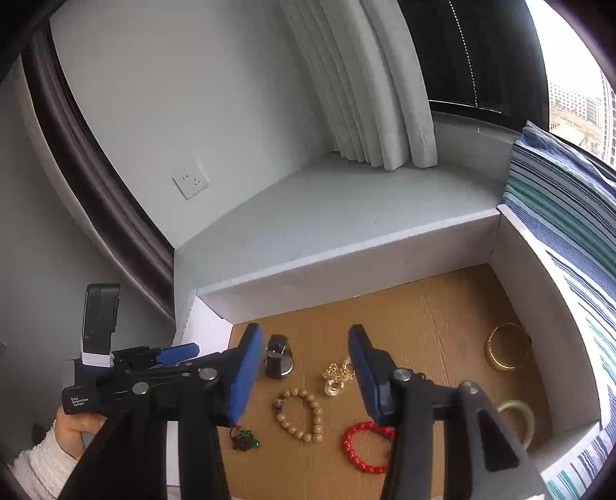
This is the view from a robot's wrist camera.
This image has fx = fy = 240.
Q1. Can you see the box?
A1. yes

Q2. Point to the watch, then give the depth in centimetres.
A2. <278, 357>, 29.4 cm

Q3. i need the depth for the tan beads seen at <302, 414>
Use a full sentence.
A3. The distance from the camera to the tan beads seen at <302, 414> is 25.6 cm.

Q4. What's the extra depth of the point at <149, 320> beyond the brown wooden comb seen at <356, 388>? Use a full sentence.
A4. I can't answer that: there isn't a brown wooden comb in the photo.

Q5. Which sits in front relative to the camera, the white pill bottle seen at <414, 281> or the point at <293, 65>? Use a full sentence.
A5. I can't spot any white pill bottle.

Q6. What is the depth value of the point at <226, 73>? Use a full sentence.
A6. The distance between the camera and the point at <226, 73> comes out to 50.1 cm.

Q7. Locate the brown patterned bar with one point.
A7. There isn't a brown patterned bar in this view.

